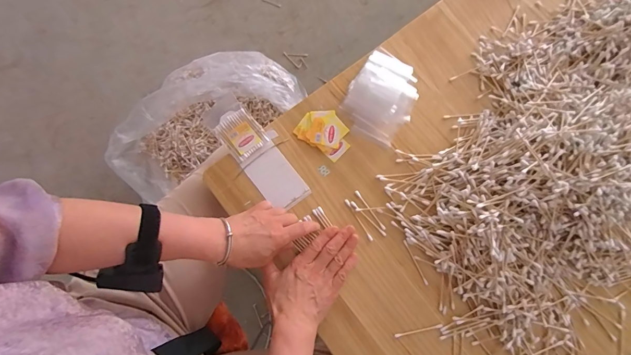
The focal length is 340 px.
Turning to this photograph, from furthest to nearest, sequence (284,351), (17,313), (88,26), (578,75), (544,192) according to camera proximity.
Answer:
(88,26) → (578,75) → (544,192) → (284,351) → (17,313)

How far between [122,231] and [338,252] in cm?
27.0

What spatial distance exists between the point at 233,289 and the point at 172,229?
55.7cm

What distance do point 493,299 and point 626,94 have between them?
349 millimetres

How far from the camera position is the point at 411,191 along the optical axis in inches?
20.11

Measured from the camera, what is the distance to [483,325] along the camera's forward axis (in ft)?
1.53

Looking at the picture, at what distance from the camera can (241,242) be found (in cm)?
42.0

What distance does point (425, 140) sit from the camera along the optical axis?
0.53m

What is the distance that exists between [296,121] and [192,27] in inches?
31.46

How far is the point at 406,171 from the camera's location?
1.703 feet

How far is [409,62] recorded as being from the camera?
1.844 ft

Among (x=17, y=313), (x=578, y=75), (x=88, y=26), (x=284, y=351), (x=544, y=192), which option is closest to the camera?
(x=17, y=313)

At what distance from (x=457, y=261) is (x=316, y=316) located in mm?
212

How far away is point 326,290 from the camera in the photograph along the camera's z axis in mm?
460

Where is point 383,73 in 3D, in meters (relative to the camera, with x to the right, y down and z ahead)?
(0.103, -0.158, 0.522)

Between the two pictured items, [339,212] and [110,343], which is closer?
[110,343]

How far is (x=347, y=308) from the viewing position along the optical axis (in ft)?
1.56

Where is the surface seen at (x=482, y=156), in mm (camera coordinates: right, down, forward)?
(241, -31, 500)

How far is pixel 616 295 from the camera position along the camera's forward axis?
1.583 feet

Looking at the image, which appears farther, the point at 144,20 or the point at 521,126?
the point at 144,20

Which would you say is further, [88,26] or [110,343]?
[88,26]

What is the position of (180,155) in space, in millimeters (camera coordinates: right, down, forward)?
(-349, -57, 881)

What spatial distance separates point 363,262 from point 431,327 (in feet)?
0.40
